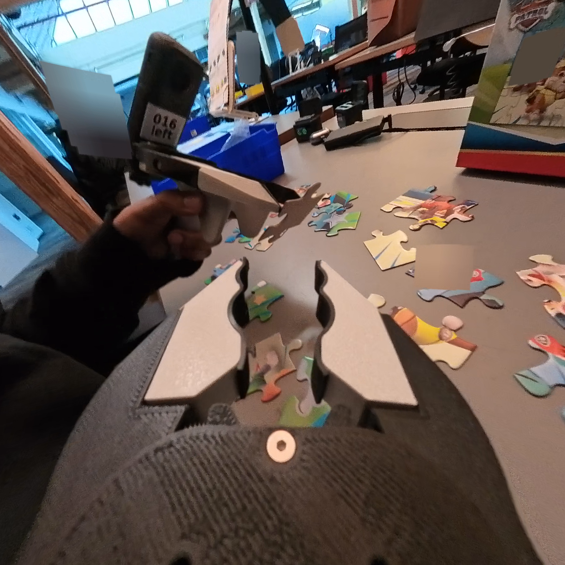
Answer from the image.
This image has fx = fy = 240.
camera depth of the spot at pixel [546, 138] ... 24.3 cm
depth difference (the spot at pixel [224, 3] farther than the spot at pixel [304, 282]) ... 68.5 cm
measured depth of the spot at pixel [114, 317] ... 27.7 cm
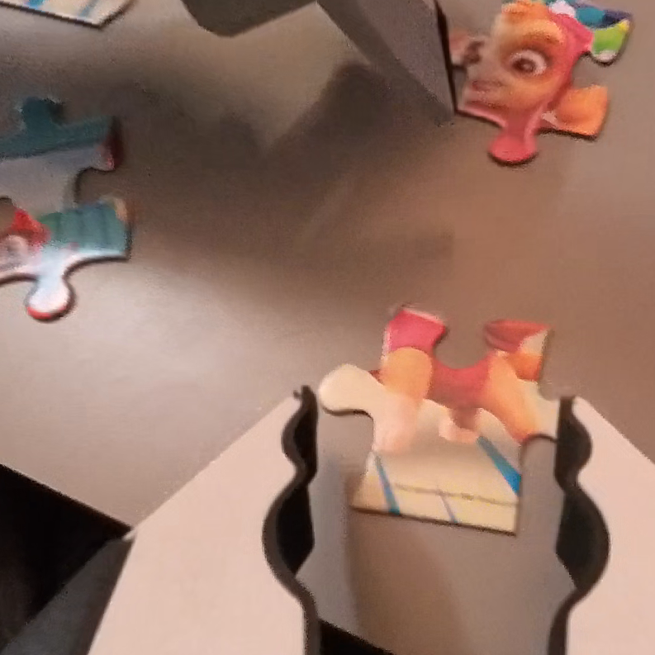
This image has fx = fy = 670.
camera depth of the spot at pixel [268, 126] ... 23.1 cm
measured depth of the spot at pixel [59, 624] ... 8.0 cm
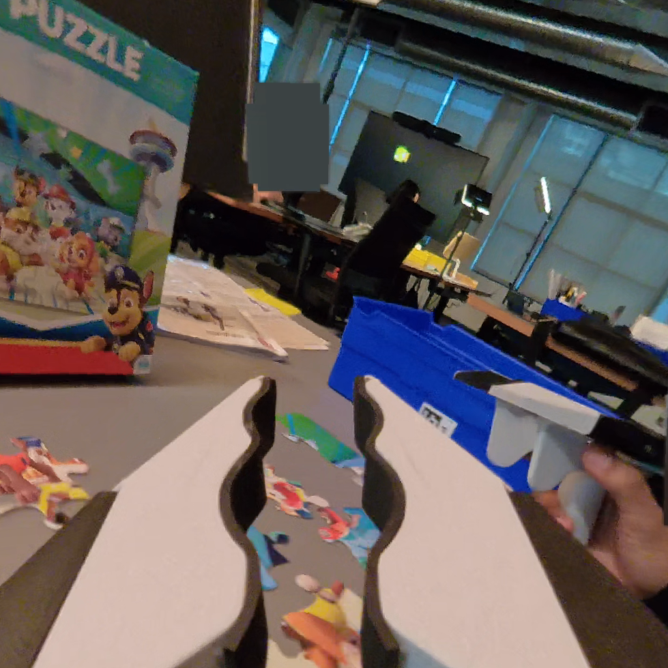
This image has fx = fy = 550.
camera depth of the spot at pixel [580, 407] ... 32.6 cm
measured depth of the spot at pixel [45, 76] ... 33.0 cm
